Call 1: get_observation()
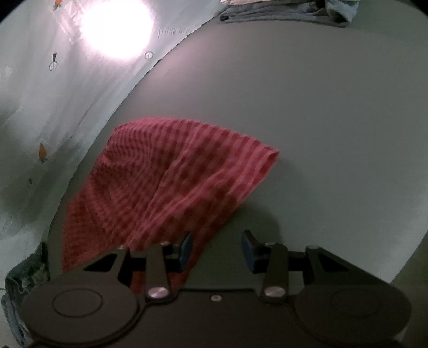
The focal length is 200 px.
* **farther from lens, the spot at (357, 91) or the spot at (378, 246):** The spot at (357, 91)
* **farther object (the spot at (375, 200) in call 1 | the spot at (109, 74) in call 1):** The spot at (109, 74) in call 1
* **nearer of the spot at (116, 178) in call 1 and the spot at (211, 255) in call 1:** The spot at (211, 255) in call 1
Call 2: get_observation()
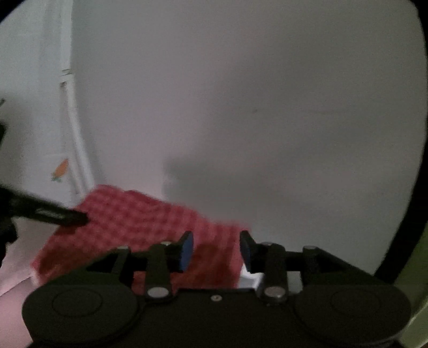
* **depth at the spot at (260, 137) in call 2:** 8.6 in
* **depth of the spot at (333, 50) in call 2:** 5.1 in
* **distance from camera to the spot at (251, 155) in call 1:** 7.0 in
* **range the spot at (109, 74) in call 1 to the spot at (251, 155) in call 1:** 20.5 in
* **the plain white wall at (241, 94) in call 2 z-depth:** 8.2 in
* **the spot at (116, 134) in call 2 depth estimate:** 15.0 in
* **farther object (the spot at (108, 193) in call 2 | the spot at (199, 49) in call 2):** The spot at (108, 193) in call 2
